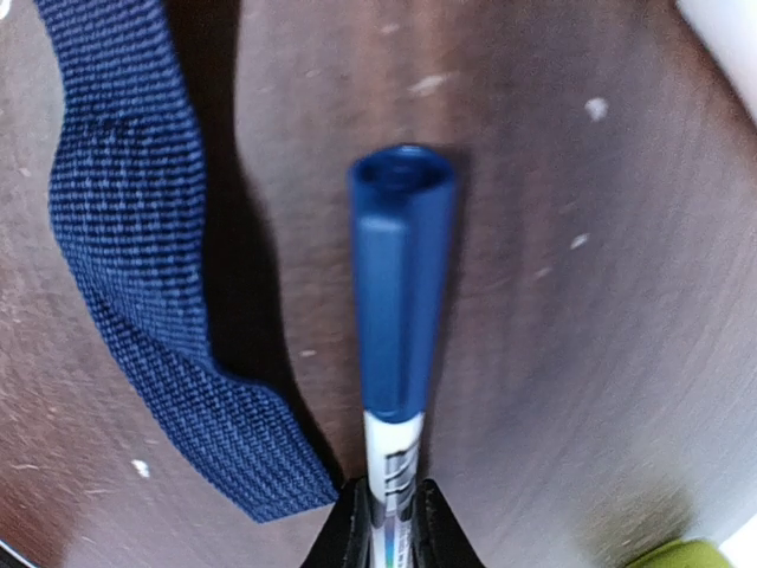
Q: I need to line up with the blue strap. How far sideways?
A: 1.4 inches to the left
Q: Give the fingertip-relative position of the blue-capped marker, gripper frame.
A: 0.0 inches to the right, then 3.1 inches up, then 0.5 inches back
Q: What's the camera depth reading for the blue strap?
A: 1.7 inches
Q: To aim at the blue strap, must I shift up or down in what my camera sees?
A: up
